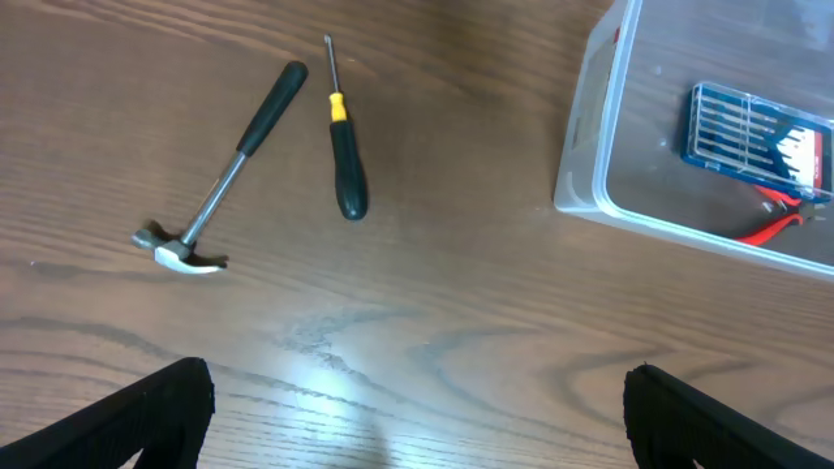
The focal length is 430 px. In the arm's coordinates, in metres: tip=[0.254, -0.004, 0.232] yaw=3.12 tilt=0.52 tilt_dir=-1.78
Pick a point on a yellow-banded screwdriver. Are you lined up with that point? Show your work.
Yellow-banded screwdriver: pixel (342, 136)
Spot straight below the gripper: (385, 294)
Error right in the picture ≈ -0.035 m
Error up in the picture ≈ 0.122 m
Picture right, in the arm's axes = (cos(yaw), sin(yaw)) = (cos(3.12), sin(3.12)) = (-1.000, 0.022)
Picture up, in the arm's axes = (-sin(yaw), cos(yaw)) = (-0.022, -1.000)
Move = error right × picture right + error up × picture up = -0.035 × (-1.000, 0.022) + 0.122 × (-0.022, -1.000) = (0.032, -0.123) m
Target = tip + move = (0.254, -0.004) + (0.032, -0.123) = (0.286, -0.127) m
Distance to move = √(0.032² + (-0.123)²) = 0.127 m
Lined up (within 0.02 m)? 0.127 ≥ 0.02, so no
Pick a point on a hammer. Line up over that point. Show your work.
Hammer: pixel (267, 113)
Spot straight below the gripper: (385, 294)
Error right in the picture ≈ -0.093 m
Error up in the picture ≈ 0.140 m
Picture right, in the arm's axes = (cos(yaw), sin(yaw)) = (cos(3.12), sin(3.12)) = (-1.000, 0.022)
Picture up, in the arm's axes = (-sin(yaw), cos(yaw)) = (-0.022, -1.000)
Move = error right × picture right + error up × picture up = -0.093 × (-1.000, 0.022) + 0.140 × (-0.022, -1.000) = (0.090, -0.142) m
Target = tip + move = (0.254, -0.004) + (0.090, -0.142) = (0.344, -0.146) m
Distance to move = √(0.090² + (-0.142)²) = 0.168 m
Lined up already (within 0.02 m)? 0.168 ≥ 0.02, so no
